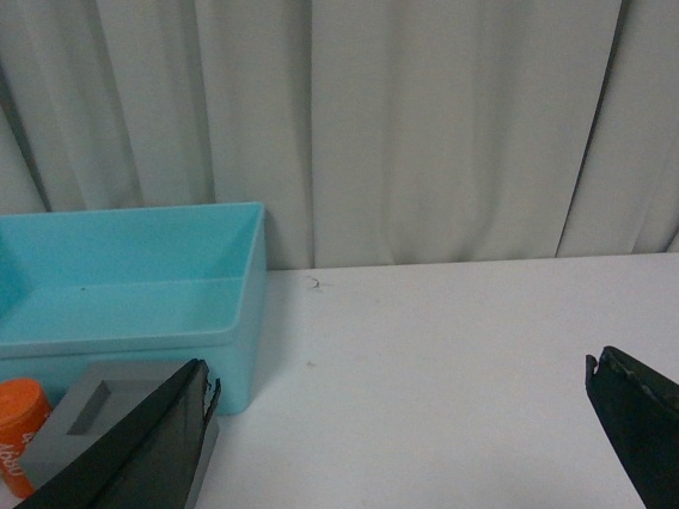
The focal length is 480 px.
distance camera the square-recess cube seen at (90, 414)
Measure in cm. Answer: Roughly 33.3 cm.
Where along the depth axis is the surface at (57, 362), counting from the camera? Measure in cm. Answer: 36.7 cm, roughly.
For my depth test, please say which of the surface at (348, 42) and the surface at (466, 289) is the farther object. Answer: Probably the surface at (466, 289).
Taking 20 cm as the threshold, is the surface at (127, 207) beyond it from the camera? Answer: Yep.
